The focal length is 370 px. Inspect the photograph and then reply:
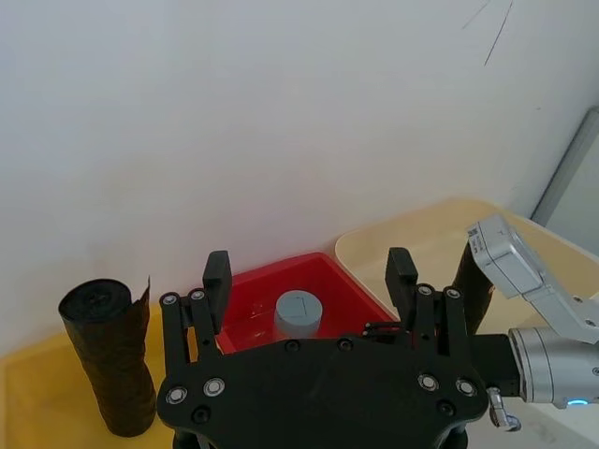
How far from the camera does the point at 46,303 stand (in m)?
0.34

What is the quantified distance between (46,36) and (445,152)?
0.54m

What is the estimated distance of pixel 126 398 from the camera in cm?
31.1

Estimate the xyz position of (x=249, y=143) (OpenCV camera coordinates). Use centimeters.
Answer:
(-5.1, -8.6, 38.5)

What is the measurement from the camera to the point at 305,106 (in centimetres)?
40.1

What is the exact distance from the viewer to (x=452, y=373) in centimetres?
10.7

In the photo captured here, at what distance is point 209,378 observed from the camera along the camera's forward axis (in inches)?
4.25

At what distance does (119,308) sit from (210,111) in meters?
0.19

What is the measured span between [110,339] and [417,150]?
0.47m

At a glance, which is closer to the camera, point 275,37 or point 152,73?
point 152,73

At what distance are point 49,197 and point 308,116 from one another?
0.26 meters

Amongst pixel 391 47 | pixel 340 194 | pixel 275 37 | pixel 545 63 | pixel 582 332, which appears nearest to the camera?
pixel 582 332

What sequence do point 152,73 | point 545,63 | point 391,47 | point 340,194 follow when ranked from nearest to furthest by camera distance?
point 152,73
point 391,47
point 340,194
point 545,63

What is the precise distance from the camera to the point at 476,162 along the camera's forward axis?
2.173ft

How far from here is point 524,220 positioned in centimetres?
62.7

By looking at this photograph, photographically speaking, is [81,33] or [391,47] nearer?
[81,33]

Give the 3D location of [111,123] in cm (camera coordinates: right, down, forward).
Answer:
(-15.4, -8.4, 30.1)

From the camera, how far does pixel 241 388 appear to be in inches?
4.10

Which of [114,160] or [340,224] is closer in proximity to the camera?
[114,160]

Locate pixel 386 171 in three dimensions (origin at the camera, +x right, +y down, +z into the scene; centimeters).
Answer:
(12.8, -7.9, 53.8)

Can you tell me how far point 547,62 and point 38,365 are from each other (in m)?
0.83

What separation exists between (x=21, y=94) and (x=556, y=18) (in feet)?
2.32

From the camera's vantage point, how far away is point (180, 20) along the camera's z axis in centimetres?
29.2
